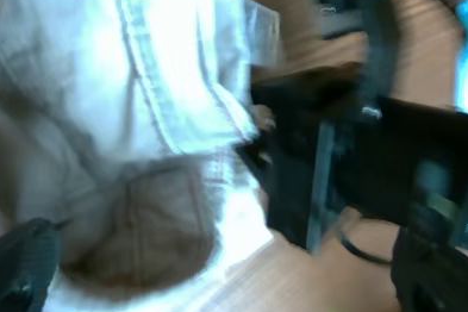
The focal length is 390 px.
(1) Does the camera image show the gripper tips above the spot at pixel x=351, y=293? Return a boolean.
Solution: True
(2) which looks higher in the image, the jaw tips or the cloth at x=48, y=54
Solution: The cloth at x=48, y=54
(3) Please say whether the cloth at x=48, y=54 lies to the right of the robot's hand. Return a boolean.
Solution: False
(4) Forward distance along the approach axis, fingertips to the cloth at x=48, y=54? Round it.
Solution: Around 0.09m
